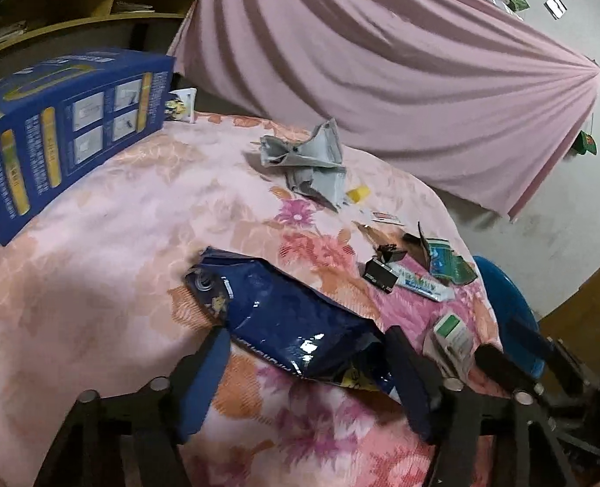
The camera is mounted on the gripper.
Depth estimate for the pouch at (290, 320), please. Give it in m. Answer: 0.115m
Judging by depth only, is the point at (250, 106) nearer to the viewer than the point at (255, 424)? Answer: no
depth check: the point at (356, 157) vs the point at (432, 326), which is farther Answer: the point at (356, 157)
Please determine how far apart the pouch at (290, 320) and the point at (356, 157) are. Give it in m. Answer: 0.296m
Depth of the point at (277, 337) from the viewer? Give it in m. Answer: 0.112m
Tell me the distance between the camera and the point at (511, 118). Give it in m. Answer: 0.803m
